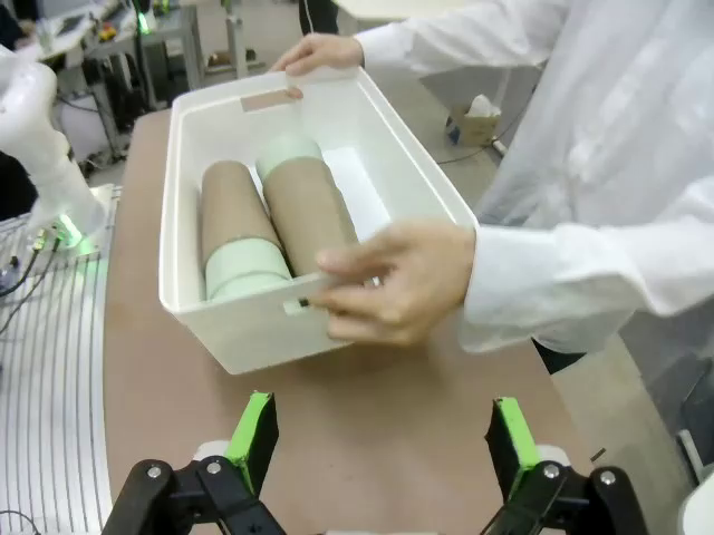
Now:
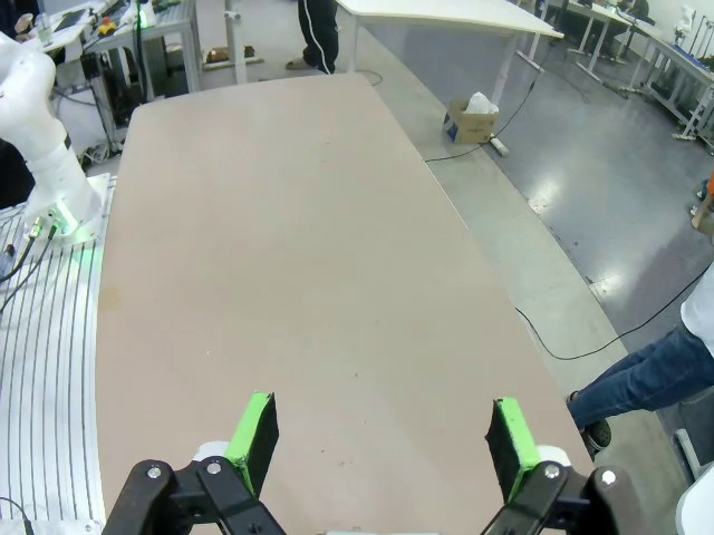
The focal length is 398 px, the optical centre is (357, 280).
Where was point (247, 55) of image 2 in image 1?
[248, 58]
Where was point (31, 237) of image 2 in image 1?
[36, 250]
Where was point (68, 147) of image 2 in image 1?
[71, 160]
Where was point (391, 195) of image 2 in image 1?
hidden
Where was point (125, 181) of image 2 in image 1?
[129, 194]
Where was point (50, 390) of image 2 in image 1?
[58, 403]
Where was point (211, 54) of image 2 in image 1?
[213, 58]
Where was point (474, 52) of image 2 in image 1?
hidden
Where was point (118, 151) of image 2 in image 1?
[121, 157]
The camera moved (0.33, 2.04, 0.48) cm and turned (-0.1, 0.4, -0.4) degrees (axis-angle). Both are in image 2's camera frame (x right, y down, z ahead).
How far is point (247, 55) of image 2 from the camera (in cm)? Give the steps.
Same point in image 1: (248, 58)
Lens distortion: too large to triangulate
Depth ≈ 315.2 cm
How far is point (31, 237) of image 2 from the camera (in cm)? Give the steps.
Same point in image 1: (36, 250)
Lens distortion: too large to triangulate
Depth ≈ 67.3 cm
